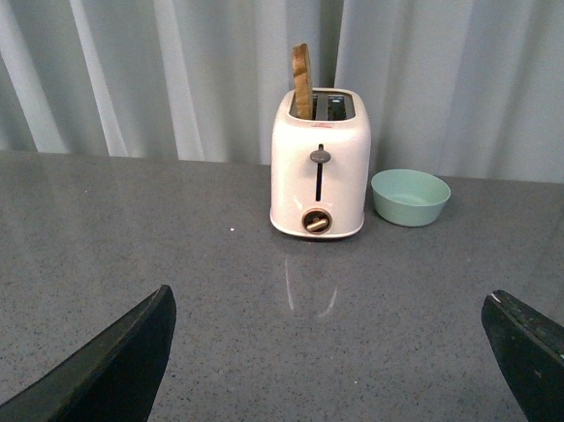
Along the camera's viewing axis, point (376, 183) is 624 millimetres out.
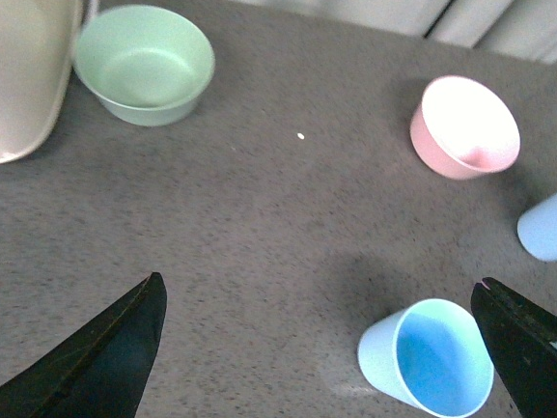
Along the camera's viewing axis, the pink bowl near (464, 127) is 442 millimetres out.
